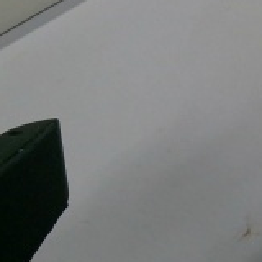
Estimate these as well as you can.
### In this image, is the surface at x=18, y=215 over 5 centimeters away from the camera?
Yep

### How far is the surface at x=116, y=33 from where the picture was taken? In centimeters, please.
Approximately 23.0 centimeters

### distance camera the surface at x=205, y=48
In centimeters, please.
Approximately 20.3 centimeters

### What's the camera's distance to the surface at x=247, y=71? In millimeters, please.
Approximately 187 millimeters

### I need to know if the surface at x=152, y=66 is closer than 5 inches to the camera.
Nope

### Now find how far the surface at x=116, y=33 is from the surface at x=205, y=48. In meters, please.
Approximately 0.059 meters

